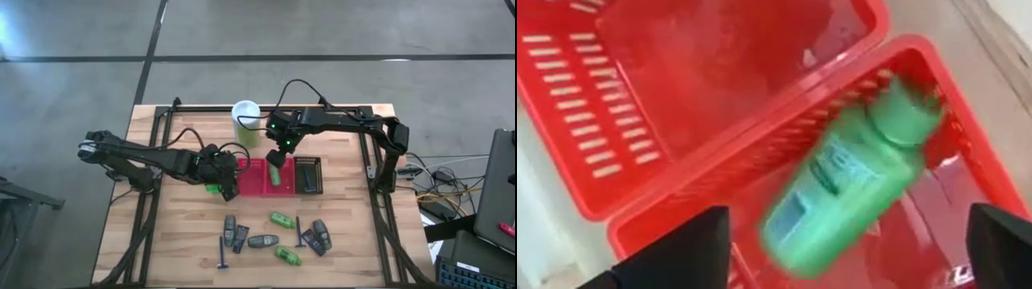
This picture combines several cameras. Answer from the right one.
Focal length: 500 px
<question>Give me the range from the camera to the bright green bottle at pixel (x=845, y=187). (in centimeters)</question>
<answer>Maybe 18.8cm.</answer>
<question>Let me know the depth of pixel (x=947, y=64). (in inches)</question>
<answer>It's 8.2in away.</answer>
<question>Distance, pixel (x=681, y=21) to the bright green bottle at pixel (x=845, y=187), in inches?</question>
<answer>Just about 4.9in.</answer>
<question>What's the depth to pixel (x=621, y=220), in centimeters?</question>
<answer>About 21.2cm from the camera.</answer>
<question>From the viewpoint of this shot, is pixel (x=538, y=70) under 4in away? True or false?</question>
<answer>False.</answer>
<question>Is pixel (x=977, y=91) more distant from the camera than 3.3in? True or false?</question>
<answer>True.</answer>
